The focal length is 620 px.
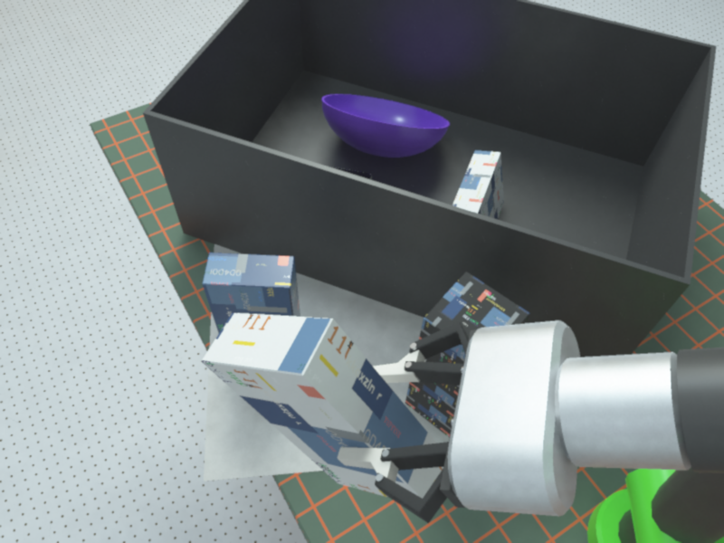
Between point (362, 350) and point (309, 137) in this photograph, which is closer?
point (362, 350)

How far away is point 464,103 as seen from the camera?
1.013 m

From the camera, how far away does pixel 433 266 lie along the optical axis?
28.21 inches

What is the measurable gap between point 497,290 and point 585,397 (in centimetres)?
40.5

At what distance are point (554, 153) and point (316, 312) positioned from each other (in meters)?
0.473

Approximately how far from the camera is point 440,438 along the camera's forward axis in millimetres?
720

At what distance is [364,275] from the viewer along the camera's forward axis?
787mm

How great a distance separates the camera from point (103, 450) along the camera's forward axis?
160.3cm

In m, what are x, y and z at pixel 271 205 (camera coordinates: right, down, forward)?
(-0.108, -0.079, 0.745)

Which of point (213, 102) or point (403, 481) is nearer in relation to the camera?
point (403, 481)

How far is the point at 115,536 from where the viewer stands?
1486mm

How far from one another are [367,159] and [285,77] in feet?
0.679

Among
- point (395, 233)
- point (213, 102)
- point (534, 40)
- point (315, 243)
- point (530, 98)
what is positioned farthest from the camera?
point (530, 98)

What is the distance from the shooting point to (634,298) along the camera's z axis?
2.065 feet

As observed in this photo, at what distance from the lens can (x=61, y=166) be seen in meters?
2.159

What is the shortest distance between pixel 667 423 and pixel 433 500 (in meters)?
0.126

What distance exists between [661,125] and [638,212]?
135mm

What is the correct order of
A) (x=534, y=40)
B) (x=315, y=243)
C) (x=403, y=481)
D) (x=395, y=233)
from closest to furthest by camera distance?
(x=403, y=481), (x=395, y=233), (x=315, y=243), (x=534, y=40)

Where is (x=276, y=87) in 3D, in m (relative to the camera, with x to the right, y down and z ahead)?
(-0.138, -0.298, 1.003)

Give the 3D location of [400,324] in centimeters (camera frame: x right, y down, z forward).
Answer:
(5.0, 6.9, 80.5)

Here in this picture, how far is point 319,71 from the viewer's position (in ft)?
3.529

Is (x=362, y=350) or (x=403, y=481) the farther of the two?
(x=362, y=350)

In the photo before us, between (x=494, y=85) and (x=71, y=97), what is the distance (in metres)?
1.955
